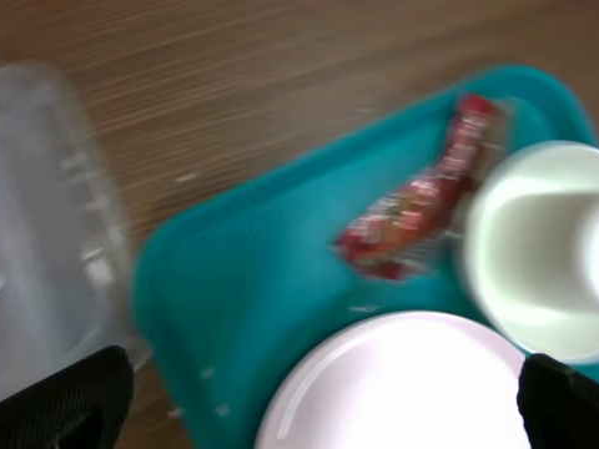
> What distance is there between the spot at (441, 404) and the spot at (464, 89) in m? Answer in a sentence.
The distance is about 0.200 metres.
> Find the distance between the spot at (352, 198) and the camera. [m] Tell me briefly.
Around 0.254 metres.
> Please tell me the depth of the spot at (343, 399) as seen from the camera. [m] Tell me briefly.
Approximately 0.246 metres.
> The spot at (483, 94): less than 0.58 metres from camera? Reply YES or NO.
YES
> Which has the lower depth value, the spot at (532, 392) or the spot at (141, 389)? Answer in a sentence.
Pretty sure it's the spot at (532, 392).
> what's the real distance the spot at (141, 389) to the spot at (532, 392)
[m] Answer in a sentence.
I get 0.224 metres.
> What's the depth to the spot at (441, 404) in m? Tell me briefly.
Close to 0.249 metres.
